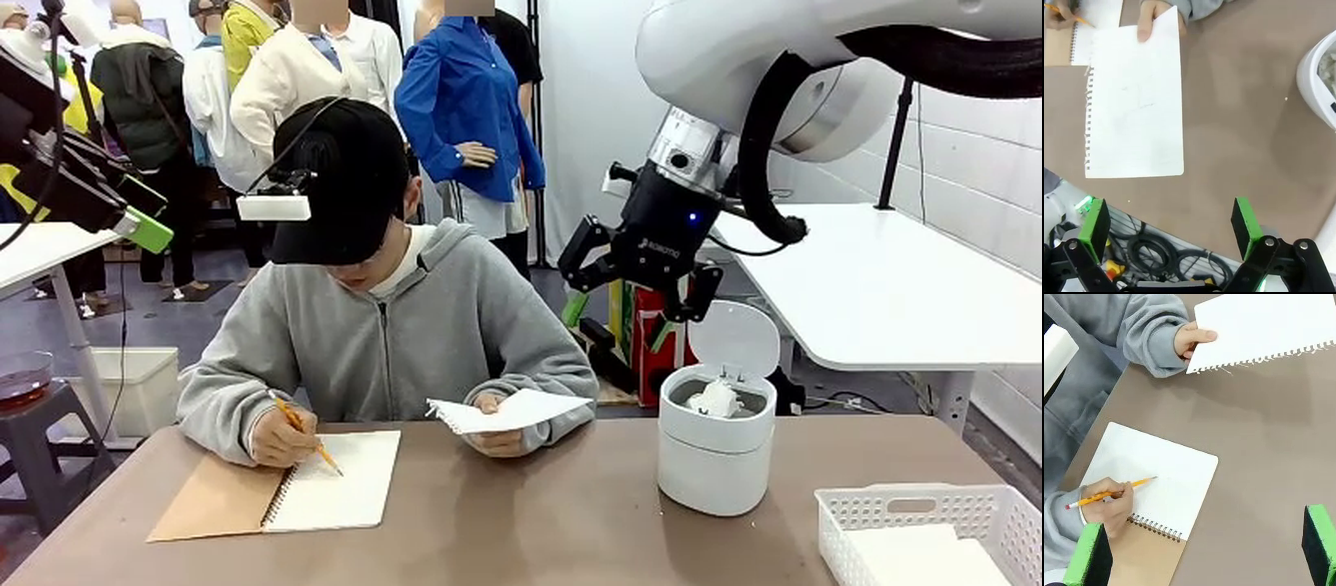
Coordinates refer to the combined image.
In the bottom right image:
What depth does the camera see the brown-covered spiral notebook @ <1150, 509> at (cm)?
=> 57 centimeters.
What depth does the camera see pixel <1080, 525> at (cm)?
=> 52 centimeters.
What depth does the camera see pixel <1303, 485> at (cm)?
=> 54 centimeters.
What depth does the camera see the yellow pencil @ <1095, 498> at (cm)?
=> 51 centimeters.
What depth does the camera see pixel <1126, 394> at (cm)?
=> 65 centimeters.
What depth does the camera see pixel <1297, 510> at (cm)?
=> 53 centimeters.
